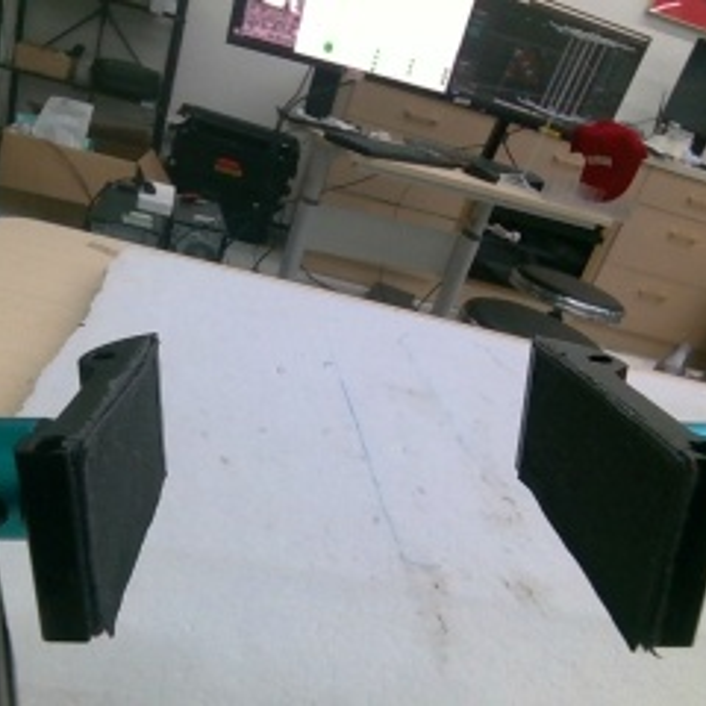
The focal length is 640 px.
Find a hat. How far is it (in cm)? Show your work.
Pixel: (604, 139)
Opposite edges: (601, 123), (621, 194)
Size in pixels = sqrt((621 - 601)^2 + (194 - 123)^2) = 74 px
True size: about 19.2 cm
Depth = focal length * true size / size in pixels = 640 * 19.2 / 74 = 166.1 cm
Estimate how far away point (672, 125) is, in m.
2.95
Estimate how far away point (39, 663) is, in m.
0.15
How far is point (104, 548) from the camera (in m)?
0.08
